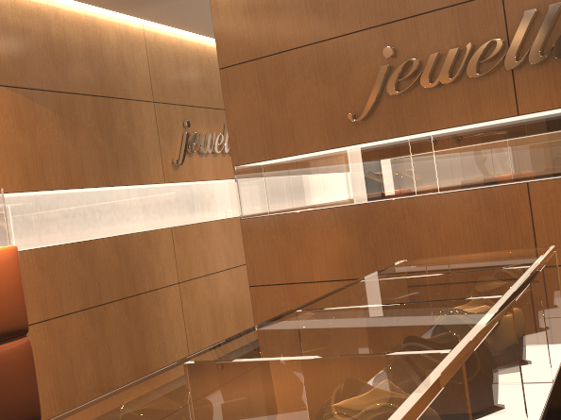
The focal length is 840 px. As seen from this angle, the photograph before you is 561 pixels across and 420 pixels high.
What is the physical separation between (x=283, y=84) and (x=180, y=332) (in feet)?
8.64

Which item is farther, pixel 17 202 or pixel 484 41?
pixel 17 202

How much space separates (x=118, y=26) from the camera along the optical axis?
7.16 m

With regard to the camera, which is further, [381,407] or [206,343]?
[206,343]

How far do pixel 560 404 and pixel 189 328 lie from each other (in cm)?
522

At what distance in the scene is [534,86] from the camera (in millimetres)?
5129

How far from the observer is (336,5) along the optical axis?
5780mm

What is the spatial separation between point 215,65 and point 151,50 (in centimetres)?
132

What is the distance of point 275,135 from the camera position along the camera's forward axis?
6.13 metres

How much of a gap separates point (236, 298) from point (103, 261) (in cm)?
237

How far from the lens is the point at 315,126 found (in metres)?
5.94

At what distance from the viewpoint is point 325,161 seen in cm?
593

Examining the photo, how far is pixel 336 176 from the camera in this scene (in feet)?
19.3

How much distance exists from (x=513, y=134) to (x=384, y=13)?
1.16 metres

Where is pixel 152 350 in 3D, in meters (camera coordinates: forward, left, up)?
(7.01, 1.08, -1.19)

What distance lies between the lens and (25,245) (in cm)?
568

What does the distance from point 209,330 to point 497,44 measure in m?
4.05

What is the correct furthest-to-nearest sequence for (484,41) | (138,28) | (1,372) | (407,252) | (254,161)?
(138,28) > (254,161) > (407,252) > (484,41) > (1,372)

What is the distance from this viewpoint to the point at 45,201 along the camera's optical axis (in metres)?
5.95

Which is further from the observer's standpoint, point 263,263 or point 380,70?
point 263,263

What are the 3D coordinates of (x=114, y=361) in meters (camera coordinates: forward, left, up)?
(6.49, 1.30, -1.19)

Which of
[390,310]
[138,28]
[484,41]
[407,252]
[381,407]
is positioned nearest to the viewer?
[381,407]

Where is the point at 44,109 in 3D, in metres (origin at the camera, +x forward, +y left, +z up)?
(6.06, 1.74, 0.75)
